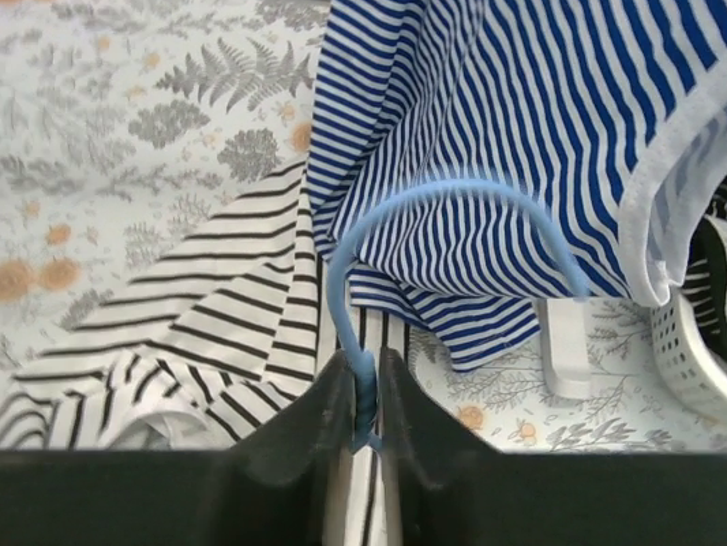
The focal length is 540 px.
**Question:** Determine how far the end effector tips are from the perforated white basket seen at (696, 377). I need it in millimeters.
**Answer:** 315 millimeters.

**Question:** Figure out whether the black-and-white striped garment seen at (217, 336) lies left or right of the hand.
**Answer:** Left.

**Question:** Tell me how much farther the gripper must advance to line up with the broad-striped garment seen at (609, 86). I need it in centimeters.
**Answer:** 12.0 centimeters.

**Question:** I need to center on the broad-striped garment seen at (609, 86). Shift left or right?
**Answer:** Right.

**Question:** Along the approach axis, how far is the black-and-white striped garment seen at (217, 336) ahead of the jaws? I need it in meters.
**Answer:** 0.155 meters.

